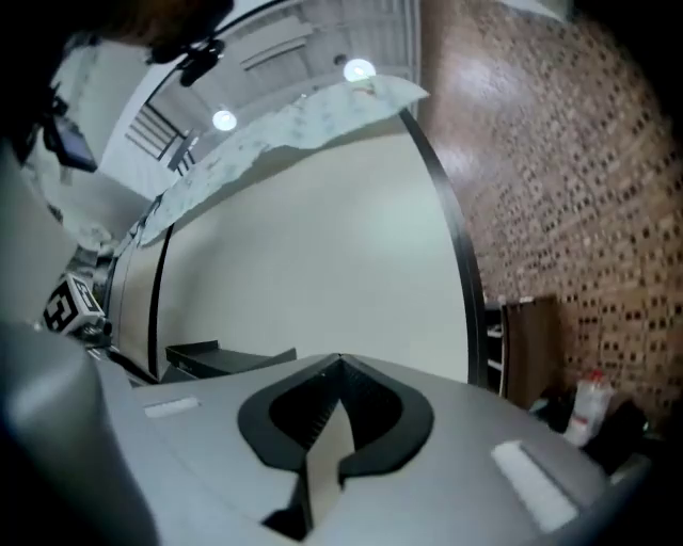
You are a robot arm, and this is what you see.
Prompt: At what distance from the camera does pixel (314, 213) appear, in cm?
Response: The depth of pixel (314, 213) is 24 cm.

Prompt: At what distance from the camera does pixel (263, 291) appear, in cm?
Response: The depth of pixel (263, 291) is 24 cm.

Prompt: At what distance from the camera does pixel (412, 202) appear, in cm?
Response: The depth of pixel (412, 202) is 20 cm.

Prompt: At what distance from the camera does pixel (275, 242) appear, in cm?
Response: The depth of pixel (275, 242) is 25 cm.

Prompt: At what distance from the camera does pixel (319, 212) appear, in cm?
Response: The depth of pixel (319, 212) is 24 cm.

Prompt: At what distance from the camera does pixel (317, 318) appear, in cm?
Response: The depth of pixel (317, 318) is 21 cm.

